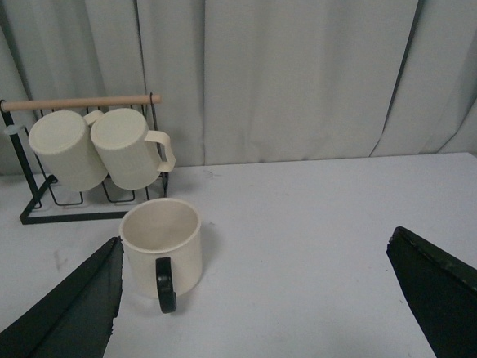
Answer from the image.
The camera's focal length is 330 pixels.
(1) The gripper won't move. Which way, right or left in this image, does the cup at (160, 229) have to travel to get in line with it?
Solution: Right
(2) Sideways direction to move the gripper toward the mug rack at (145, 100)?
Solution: Left
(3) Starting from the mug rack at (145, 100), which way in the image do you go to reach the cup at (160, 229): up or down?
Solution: Down
